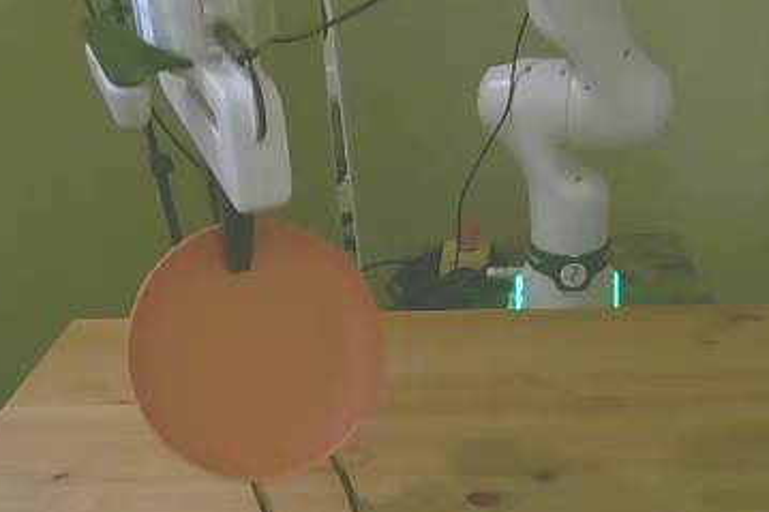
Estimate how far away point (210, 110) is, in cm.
50.4
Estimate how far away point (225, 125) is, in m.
0.471
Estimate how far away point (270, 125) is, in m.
0.479
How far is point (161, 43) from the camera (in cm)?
49.1
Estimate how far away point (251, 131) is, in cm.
47.6
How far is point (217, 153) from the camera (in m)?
0.507
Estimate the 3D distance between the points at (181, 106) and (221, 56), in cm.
9.3
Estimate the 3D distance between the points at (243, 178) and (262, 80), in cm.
5.6
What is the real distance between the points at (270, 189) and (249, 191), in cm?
1.3
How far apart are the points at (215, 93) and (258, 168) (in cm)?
4.6
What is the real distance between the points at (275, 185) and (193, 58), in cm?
9.0
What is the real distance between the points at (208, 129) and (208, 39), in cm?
5.2
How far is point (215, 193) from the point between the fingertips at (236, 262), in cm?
6.8
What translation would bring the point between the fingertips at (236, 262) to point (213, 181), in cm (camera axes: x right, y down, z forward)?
-0.1, -4.8, -5.9
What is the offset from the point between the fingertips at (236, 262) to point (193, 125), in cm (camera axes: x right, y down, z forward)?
-0.6, -7.8, -8.7
